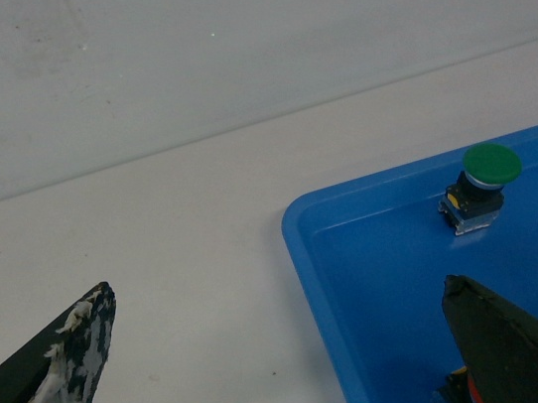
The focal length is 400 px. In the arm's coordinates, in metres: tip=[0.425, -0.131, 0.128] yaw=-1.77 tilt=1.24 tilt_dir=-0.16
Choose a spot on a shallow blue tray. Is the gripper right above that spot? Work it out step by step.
Shallow blue tray: at (373, 249)
Where the gripper would land: below the image
Error right in the image ~ 0.072 m
Error up in the image ~ 0.144 m
Image right, in the arm's axes = (cos(yaw), sin(yaw)) = (cos(-1.77), sin(-1.77)) = (-0.198, -0.980)
Image up, in the arm's axes = (-sin(yaw), cos(yaw)) = (0.980, -0.198)
Move = error right * image right + error up * image up = 0.072 * (-0.198, -0.980) + 0.144 * (0.980, -0.198) = (0.127, -0.099) m
New position = tip + move = (0.425, -0.131) + (0.127, -0.099) = (0.552, -0.230) m
Length of the move = sqrt(0.127**2 + (-0.099)**2) = 0.161 m
Lined up (within 0.02 m)? 0.161 >= 0.02, so no
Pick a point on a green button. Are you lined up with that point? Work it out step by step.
Green button: at (492, 164)
Where the gripper would land: below the image
Error right in the image ~ 0.152 m
Error up in the image ~ 0.160 m
Image right, in the arm's axes = (cos(yaw), sin(yaw)) = (cos(-1.77), sin(-1.77)) = (-0.198, -0.980)
Image up, in the arm's axes = (-sin(yaw), cos(yaw)) = (0.980, -0.198)
Move = error right * image right + error up * image up = 0.152 * (-0.198, -0.980) + 0.160 * (0.980, -0.198) = (0.127, -0.181) m
New position = tip + move = (0.425, -0.131) + (0.127, -0.181) = (0.552, -0.312) m
Length of the move = sqrt(0.127**2 + (-0.181)**2) = 0.221 m
Lined up (within 0.02 m)? 0.221 >= 0.02, so no
